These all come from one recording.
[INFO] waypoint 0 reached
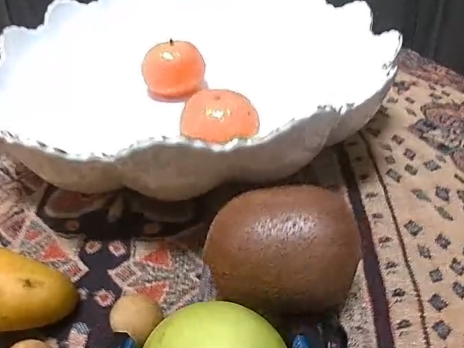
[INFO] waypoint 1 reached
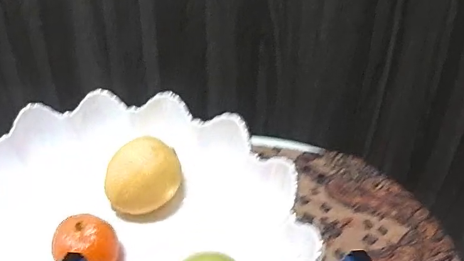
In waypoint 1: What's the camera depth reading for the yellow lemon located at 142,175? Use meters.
0.269m
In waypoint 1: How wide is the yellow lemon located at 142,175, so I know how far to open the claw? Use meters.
0.061m
